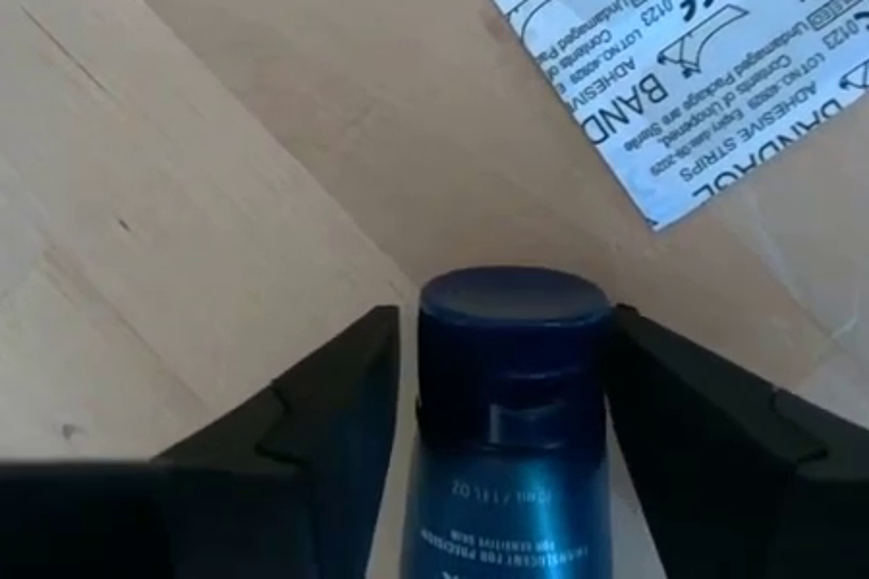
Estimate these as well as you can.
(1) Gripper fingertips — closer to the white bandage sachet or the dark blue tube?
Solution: dark blue tube
